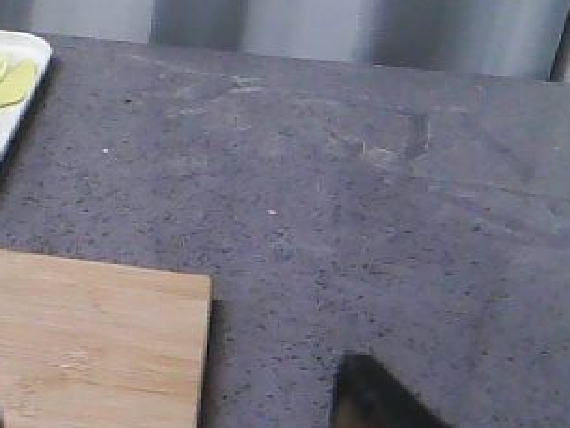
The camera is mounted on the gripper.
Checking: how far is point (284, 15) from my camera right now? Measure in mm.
The camera is 750 millimeters from point (284, 15).

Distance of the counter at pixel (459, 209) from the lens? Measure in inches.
Somewhere near 22.1 inches.

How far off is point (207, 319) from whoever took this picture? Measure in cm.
40.7 centimeters or so.

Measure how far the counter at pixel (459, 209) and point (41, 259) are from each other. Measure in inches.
Roughly 10.1 inches.

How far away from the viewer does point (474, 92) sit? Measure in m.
0.723 meters, roughly.

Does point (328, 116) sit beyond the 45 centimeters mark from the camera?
Yes

